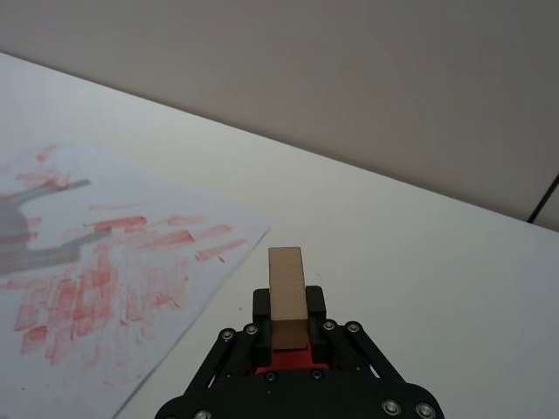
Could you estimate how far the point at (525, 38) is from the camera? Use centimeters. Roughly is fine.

28 centimeters

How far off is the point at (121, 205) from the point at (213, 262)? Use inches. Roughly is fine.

4 inches

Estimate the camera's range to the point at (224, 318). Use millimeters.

223 millimeters

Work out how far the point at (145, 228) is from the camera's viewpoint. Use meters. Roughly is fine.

0.28 meters

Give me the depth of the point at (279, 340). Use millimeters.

158 millimeters

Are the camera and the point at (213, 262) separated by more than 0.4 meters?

No

